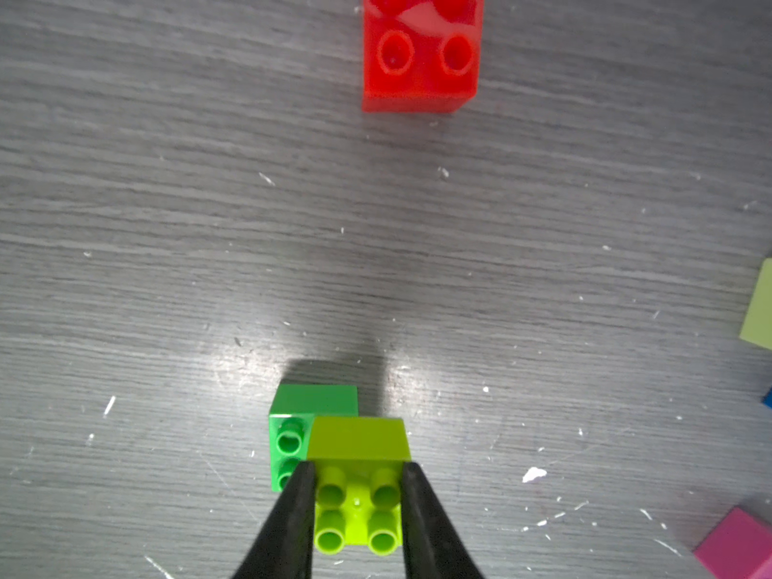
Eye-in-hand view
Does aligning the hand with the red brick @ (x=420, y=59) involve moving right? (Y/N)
Y
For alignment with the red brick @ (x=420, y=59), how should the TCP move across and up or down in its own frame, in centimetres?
1.4 centimetres to the right; 10.1 centimetres up
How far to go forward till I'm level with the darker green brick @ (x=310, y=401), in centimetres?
2.9 centimetres
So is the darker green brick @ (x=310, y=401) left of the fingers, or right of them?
left
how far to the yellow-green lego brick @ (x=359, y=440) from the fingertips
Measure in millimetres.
10 millimetres
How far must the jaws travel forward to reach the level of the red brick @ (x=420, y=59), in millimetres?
42 millimetres
